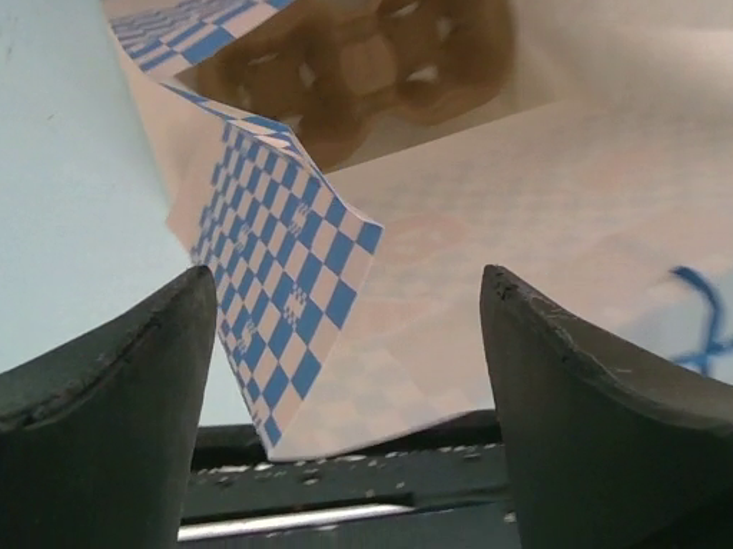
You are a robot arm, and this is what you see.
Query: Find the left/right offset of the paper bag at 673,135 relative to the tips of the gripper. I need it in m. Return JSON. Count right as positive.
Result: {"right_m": 0.173}
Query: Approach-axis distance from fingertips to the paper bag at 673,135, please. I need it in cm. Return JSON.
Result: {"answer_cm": 15.6}
